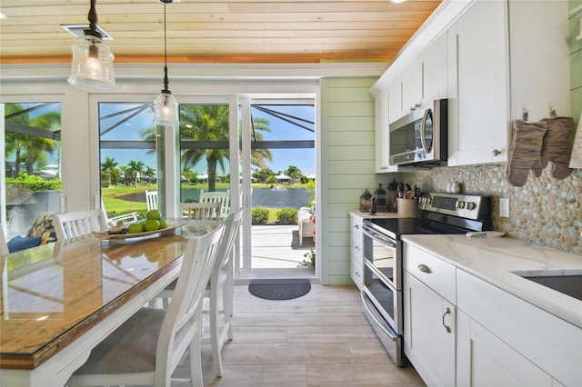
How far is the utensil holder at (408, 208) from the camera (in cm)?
249.2
